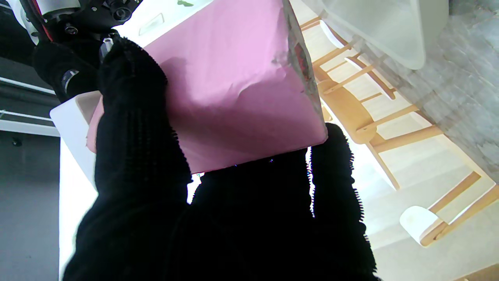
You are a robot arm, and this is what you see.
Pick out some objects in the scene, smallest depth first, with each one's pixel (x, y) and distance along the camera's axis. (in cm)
1. white plastic tray: [402, 29], 22.8 cm
2. wooden chair: [423, 224], 31.3 cm
3. wooden chair: [350, 111], 43.1 cm

